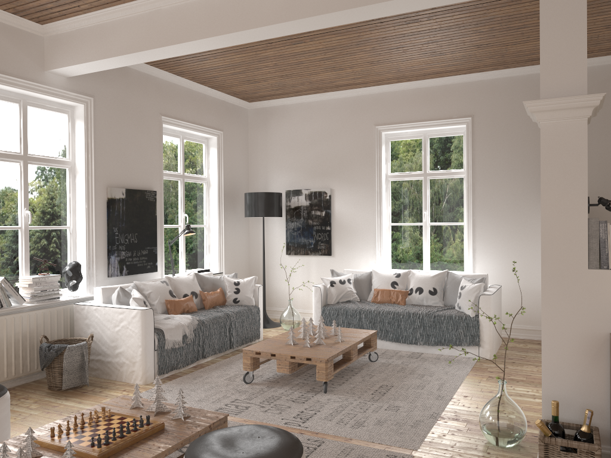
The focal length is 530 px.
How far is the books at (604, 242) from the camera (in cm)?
288.3
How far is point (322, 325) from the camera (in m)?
4.978
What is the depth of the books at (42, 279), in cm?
472.4
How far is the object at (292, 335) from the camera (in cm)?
456.5
